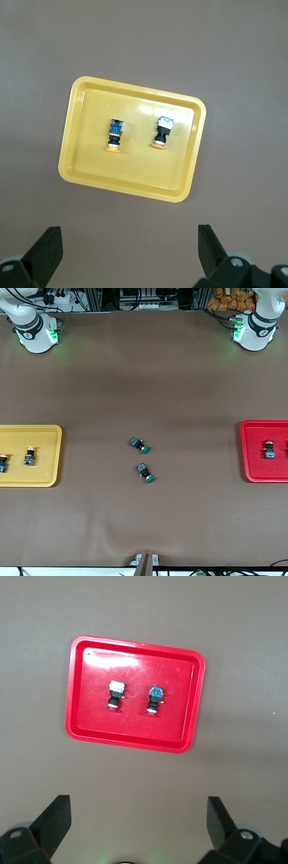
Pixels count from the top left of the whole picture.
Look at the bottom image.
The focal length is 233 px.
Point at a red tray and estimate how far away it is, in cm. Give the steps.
Pixel: (134, 729)
Edges: (68, 685), (198, 704)
Apparent size = √((198 - 68)² + (704 - 685)²) = 131 px
True size ≈ 33.1 cm
Distance = focal length · true size / apparent size = 233 · 33.1 / 131 = 58.9 cm
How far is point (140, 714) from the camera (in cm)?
62.2
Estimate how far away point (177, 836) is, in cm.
68.9
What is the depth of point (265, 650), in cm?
59.5
